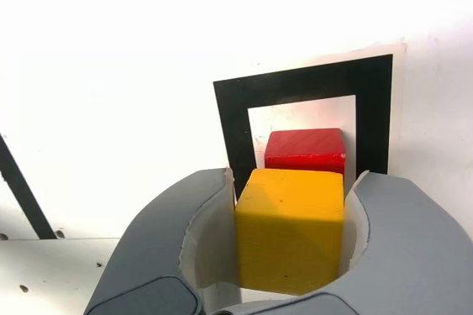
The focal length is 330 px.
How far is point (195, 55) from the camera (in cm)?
18.7
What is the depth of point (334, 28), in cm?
16.6
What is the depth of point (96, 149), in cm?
23.2
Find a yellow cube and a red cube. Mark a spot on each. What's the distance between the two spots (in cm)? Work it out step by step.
Yellow cube: at (295, 235), depth ≈ 11.5 cm
Red cube: at (312, 149), depth ≈ 17.1 cm
Offset in the image plane ≈ 4.4 cm
Depth offset = 17.1 - 11.5 = 5.6 cm
Straight-line distance = √(offset in the image plane² + depth offset²) = √(4.4² + 5.6²) = 7.1 cm
